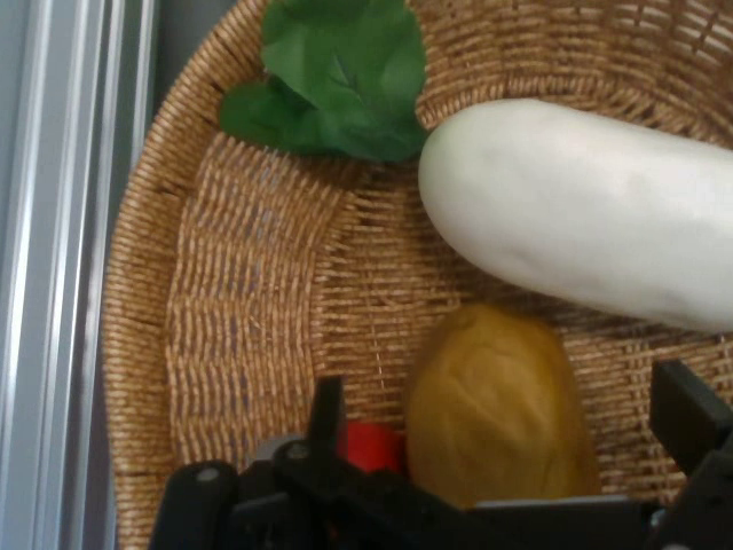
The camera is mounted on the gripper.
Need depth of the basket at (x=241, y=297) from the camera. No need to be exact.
11 in
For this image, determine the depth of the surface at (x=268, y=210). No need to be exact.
11 in
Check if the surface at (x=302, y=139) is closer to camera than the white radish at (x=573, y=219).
no
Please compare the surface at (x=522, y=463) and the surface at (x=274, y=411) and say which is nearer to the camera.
the surface at (x=522, y=463)
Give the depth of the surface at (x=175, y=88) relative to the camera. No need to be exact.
9 in
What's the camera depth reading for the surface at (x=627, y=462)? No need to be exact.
9 in
